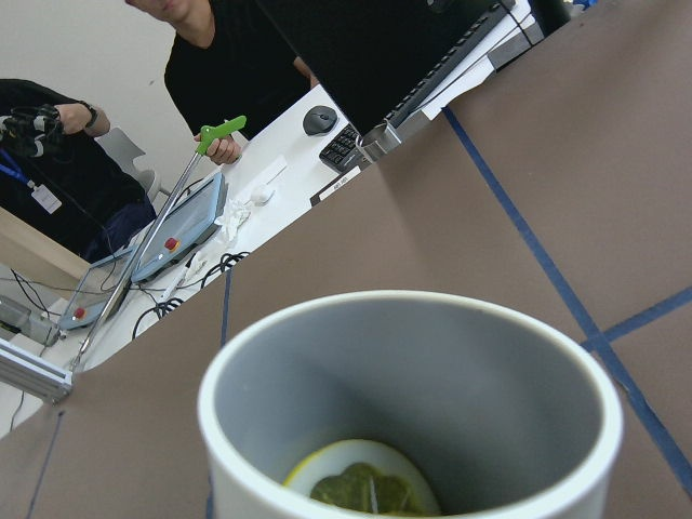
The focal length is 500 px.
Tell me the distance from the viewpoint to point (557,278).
41.1 centimeters
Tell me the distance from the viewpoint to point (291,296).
63.7 centimeters
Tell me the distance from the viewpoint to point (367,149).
71.9 centimeters
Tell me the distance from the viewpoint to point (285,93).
150.8 centimeters
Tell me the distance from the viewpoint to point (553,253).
42.8 centimeters
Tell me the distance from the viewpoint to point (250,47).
144.0 centimeters
